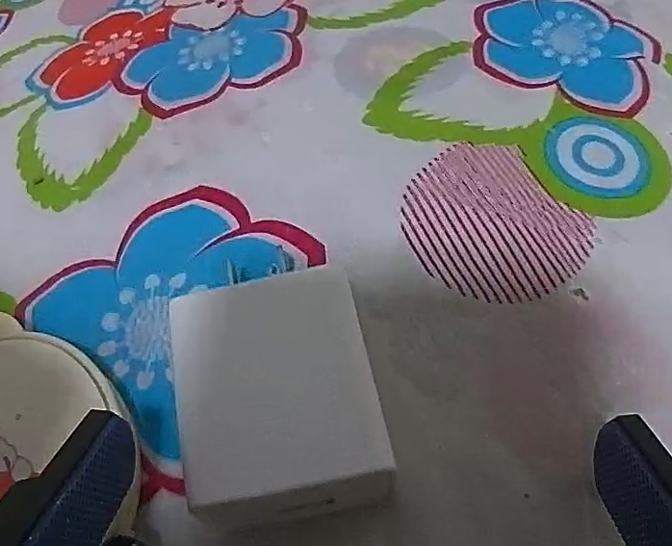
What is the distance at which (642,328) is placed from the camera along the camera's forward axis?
0.132m

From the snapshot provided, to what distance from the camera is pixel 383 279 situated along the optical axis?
148 mm

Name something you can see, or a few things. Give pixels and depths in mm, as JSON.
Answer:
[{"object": "white rectangular box", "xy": [277, 401], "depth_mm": 107}, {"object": "cloth-covered tabletop", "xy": [272, 136], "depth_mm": 183}]

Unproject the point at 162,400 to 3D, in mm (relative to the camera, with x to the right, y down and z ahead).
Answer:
(-41, 30, 134)

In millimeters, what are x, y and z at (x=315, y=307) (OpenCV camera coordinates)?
(-4, 7, 117)

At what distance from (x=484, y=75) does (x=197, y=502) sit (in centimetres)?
16.3

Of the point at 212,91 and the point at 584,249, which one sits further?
the point at 212,91

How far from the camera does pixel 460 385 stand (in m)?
0.129

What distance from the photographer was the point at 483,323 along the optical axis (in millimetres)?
137

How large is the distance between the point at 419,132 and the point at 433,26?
0.064m

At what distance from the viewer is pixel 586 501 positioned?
0.110m

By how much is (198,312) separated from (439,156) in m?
0.089

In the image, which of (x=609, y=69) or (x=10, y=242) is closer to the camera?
(x=10, y=242)

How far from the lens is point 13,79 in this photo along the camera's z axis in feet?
0.742

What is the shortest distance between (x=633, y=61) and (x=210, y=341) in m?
0.183

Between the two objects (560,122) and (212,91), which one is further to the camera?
(212,91)

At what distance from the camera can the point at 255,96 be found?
0.196 meters

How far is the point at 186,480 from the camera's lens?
10.0 centimetres
